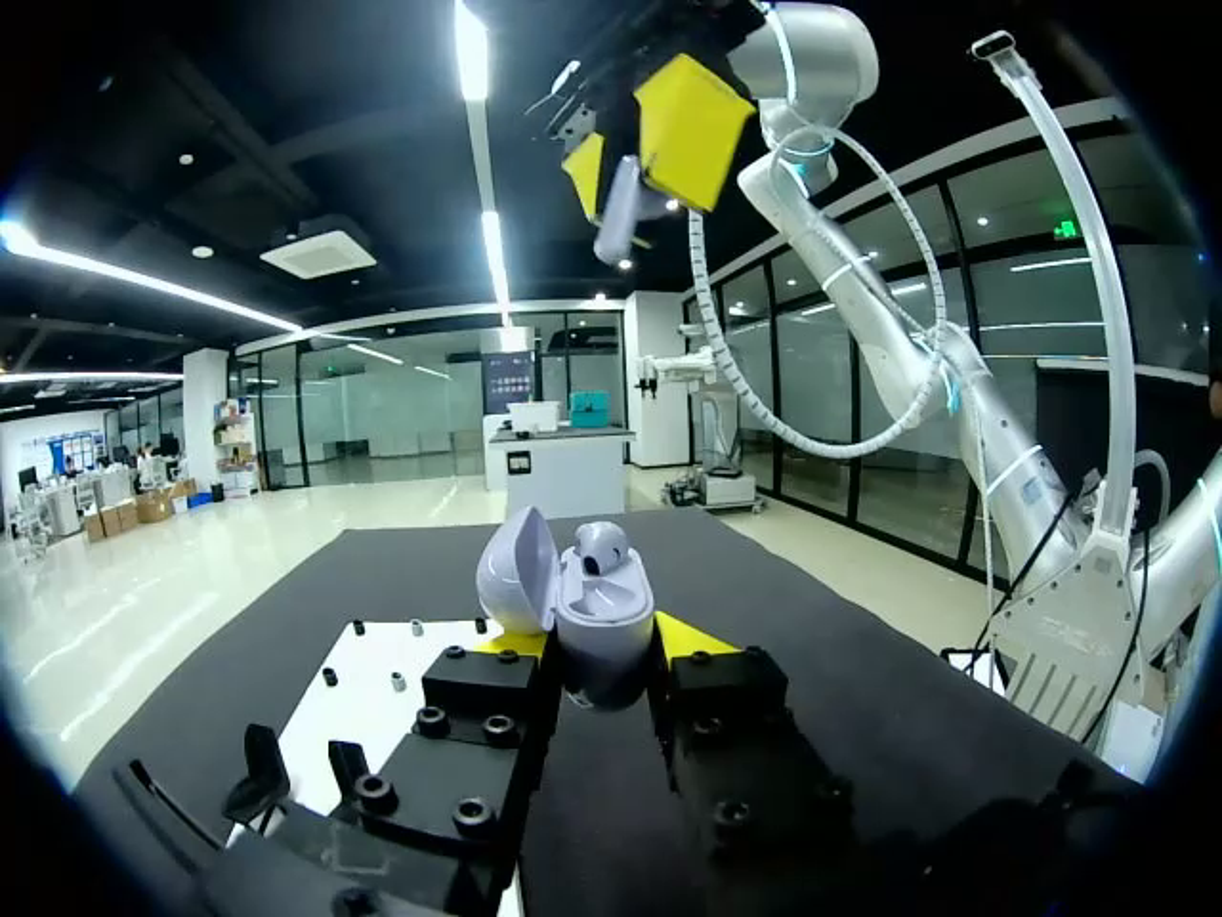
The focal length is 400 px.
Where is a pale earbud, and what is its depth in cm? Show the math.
Position in the image: (600, 539)
Opposite edges: (577, 549), (629, 549)
Size in the image = 629 - 577 = 52 px
Actual size: about 1.6 cm
Distance from the camera = focal length * actual size / size in the image = 400 * 1.6 / 52 = 12.3 cm
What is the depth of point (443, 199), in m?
2.650
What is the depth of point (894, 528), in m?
2.152
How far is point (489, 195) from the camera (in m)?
2.448
